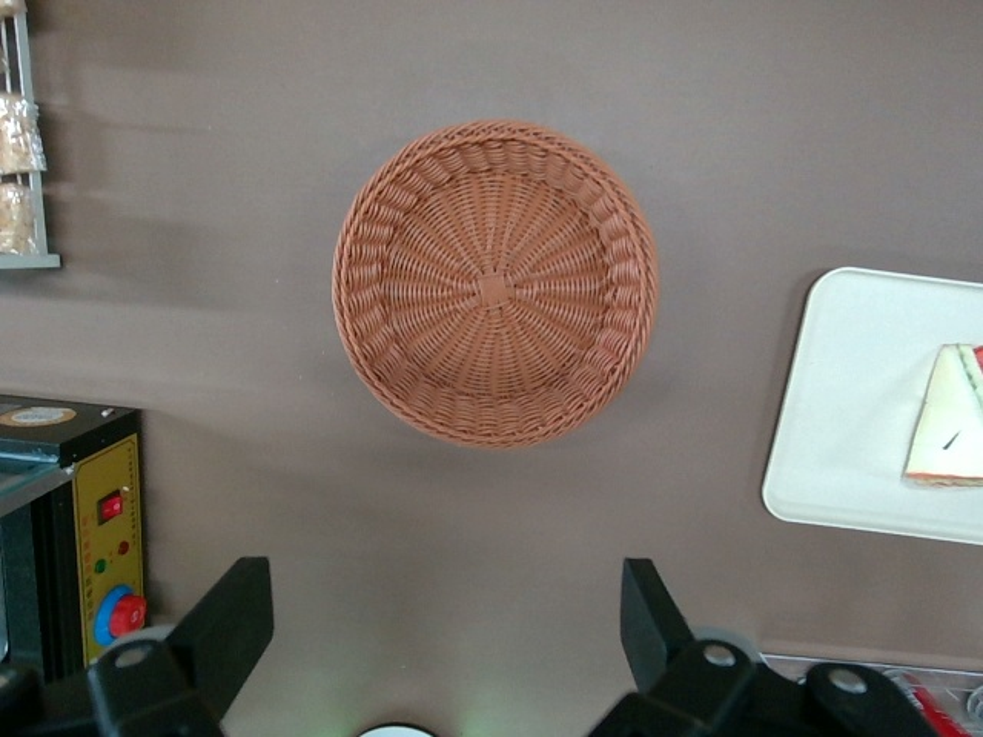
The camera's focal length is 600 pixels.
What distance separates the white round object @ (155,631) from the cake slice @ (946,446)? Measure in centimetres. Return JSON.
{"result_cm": 88.6}
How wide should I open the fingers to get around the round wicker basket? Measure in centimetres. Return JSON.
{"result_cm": 29.0}
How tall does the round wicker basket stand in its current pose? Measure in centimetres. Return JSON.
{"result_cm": 5.4}
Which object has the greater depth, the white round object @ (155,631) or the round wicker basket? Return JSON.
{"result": "white round object"}
